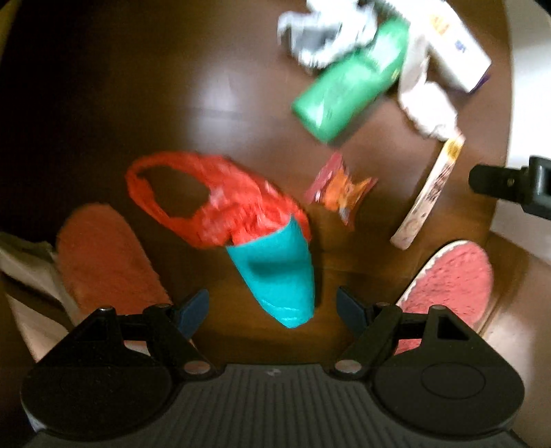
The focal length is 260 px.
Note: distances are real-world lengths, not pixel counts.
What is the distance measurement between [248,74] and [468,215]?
0.304 m

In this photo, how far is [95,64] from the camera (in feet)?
0.661

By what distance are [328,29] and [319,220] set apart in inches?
7.32

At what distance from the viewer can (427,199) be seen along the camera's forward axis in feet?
0.806

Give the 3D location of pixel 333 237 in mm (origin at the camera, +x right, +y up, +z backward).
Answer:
(64, -10, -267)

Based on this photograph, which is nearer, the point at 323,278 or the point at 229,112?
the point at 229,112

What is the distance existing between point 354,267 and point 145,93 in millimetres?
299

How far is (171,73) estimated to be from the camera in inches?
8.34

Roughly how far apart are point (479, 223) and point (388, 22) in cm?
26.7

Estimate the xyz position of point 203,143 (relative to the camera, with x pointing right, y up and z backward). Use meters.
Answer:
(-0.068, 0.082, -0.236)

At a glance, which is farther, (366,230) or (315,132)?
(366,230)

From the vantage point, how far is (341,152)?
0.238 meters

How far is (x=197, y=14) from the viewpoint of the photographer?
18.9 centimetres

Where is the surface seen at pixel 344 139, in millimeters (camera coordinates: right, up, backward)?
(69, 86, -234)

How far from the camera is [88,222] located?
0.233m

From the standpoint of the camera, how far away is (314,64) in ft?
0.611

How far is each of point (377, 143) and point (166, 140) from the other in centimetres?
21.4

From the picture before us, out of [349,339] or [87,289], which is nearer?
[87,289]

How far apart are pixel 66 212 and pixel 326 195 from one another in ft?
1.070

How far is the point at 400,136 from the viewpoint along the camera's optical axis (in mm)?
231

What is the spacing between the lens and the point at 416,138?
230 millimetres
